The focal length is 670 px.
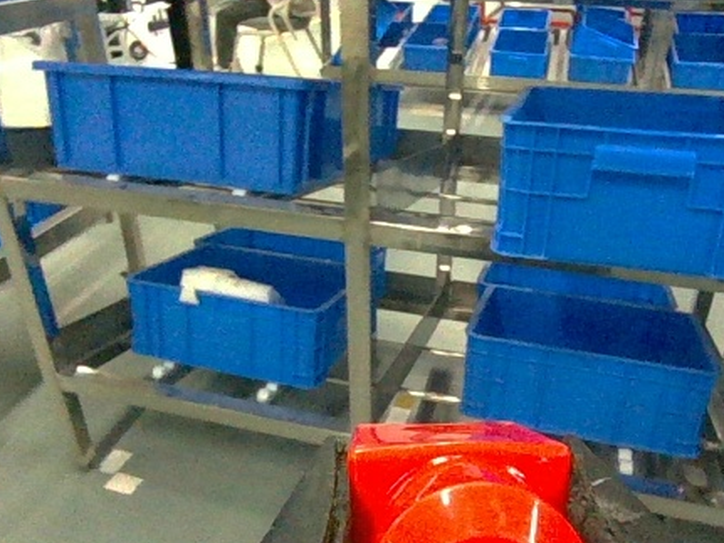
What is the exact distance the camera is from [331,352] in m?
1.342

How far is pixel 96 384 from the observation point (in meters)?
1.335

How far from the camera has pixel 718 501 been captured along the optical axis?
1026mm

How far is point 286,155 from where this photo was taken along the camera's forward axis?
1049 millimetres

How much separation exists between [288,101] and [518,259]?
0.413 meters

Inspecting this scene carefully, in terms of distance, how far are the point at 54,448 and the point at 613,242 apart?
1.340 m

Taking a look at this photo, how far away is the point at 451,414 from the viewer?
141.9cm

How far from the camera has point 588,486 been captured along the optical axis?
0.082 m

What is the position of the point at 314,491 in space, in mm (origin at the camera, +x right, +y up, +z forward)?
(-6, -28, 83)

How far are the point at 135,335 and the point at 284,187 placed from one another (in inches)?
21.51

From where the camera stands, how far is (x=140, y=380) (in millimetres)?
1332

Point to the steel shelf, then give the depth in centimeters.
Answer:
(353, 231), 98.2 centimeters

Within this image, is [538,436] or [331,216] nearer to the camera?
[538,436]

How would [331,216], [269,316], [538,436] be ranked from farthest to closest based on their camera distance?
[269,316] > [331,216] > [538,436]

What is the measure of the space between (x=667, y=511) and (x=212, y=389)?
891 millimetres

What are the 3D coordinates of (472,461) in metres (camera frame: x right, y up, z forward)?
(0.014, -0.025, 0.086)

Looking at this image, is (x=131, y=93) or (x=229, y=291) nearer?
(x=131, y=93)

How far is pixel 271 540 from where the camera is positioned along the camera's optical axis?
7.6cm
